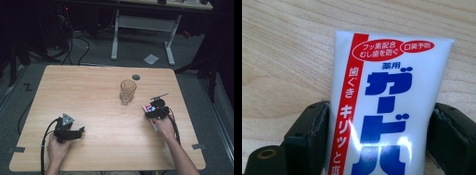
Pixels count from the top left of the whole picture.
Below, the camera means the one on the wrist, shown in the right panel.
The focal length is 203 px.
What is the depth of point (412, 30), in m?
0.118
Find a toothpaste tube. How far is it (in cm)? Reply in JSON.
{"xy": [385, 124], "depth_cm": 8.1}
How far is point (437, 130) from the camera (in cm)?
8.4
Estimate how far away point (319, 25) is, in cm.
11.9
